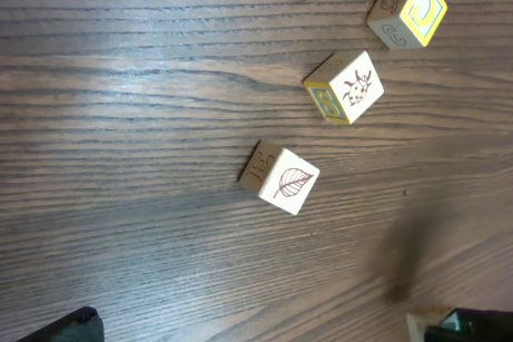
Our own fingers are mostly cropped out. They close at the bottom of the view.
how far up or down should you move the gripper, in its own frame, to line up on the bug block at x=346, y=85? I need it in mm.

41 up

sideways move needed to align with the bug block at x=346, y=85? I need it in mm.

34 right

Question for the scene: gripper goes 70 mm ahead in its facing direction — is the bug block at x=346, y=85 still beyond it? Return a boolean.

True

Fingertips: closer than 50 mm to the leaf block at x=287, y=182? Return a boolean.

False

